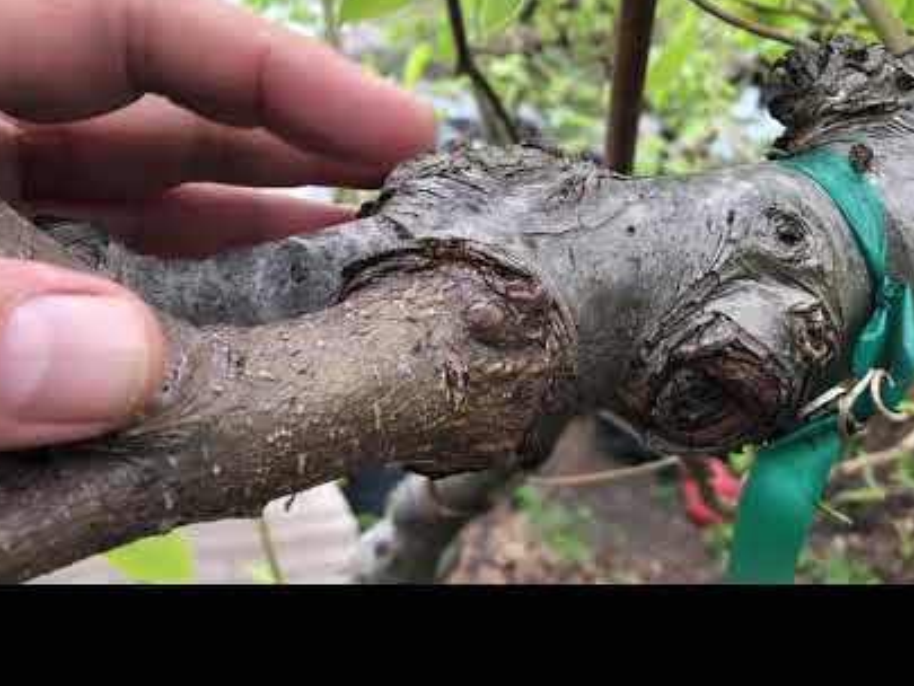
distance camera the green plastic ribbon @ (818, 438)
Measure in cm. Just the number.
24.3
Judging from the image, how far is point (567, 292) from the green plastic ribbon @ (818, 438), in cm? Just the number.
4.2
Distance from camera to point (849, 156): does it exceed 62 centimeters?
no
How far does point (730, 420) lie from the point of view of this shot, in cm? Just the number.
23.6
